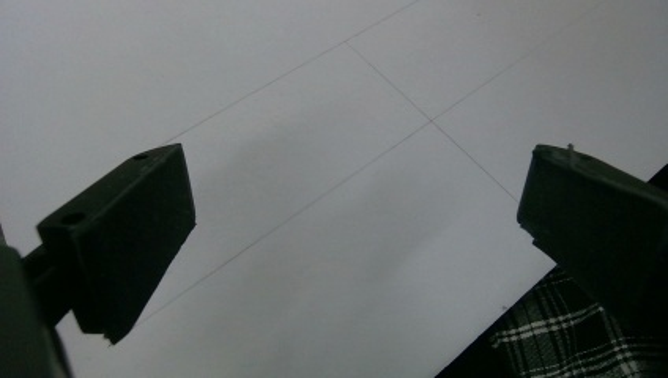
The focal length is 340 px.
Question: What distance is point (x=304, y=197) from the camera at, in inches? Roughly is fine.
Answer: around 8 in

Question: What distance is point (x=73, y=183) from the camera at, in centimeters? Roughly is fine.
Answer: around 21 cm

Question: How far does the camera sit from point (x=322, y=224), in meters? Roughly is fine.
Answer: around 0.19 m

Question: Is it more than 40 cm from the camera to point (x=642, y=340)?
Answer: nope

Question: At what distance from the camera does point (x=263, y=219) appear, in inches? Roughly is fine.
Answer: around 8 in

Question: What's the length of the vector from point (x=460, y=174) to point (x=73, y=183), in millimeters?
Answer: around 235 mm

